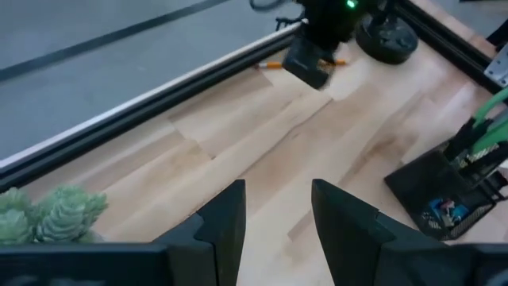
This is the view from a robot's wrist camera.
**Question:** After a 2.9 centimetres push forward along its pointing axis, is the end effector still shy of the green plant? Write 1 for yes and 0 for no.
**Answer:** 1

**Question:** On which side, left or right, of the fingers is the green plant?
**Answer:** Left.

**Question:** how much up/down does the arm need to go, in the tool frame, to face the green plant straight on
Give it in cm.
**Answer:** Down 4.6 centimetres.

